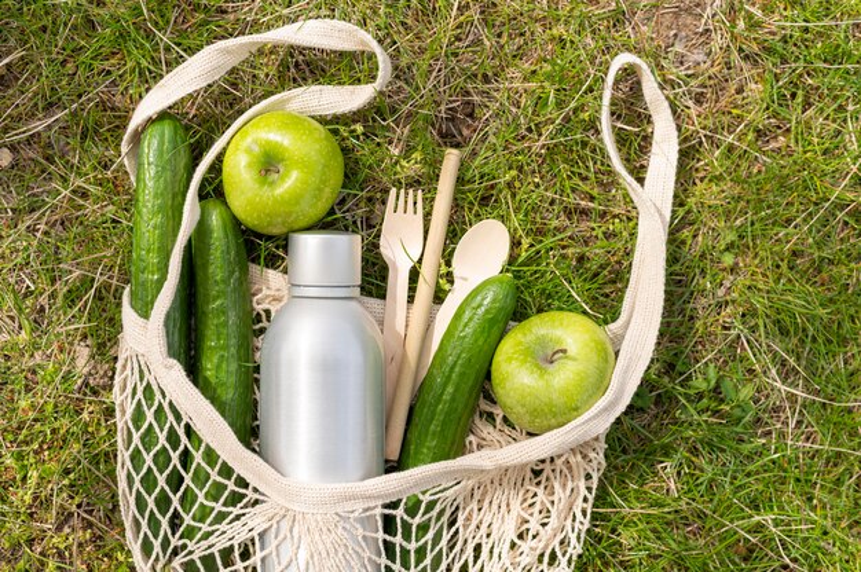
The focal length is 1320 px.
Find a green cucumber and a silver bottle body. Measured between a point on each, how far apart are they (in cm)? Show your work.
Green cucumber: at (145, 292), depth: about 87.2 cm
Silver bottle body: at (322, 392), depth: about 83.6 cm
Offset in the image plane: about 13.5 cm
Depth offset = 87.2 - 83.6 = 3.6 cm
Straight-line distance = sqrt(offset in the image plane^2 + depth offset^2) = sqrt(13.5^2 + 3.6^2) = 14.0 cm
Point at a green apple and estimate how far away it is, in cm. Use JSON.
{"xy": [282, 172], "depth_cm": 86.2}
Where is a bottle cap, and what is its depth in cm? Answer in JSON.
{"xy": [325, 259], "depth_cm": 83.7}
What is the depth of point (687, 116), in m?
0.938
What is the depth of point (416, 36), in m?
0.932
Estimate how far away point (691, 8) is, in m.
0.942
